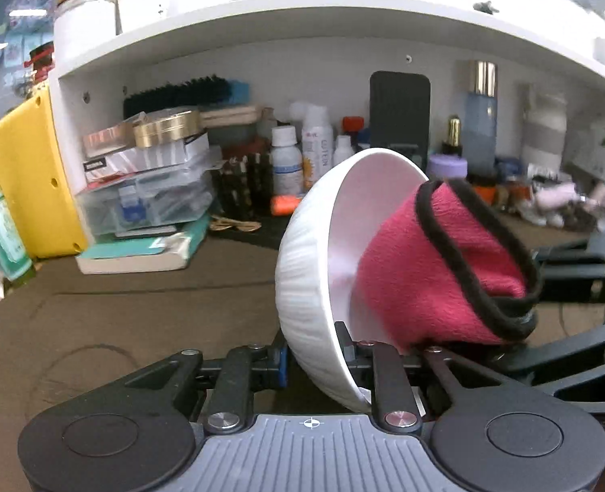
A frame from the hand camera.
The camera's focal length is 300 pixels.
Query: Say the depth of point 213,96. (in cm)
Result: Somewhere near 34.4 cm.
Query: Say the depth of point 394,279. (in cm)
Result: Somewhere near 13.1 cm.
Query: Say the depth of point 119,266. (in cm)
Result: Somewhere near 26.6 cm.
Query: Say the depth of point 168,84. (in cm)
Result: Somewhere near 33.6 cm.
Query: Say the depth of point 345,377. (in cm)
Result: Somewhere near 8.3 cm.
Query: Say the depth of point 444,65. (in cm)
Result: Somewhere near 35.2 cm.
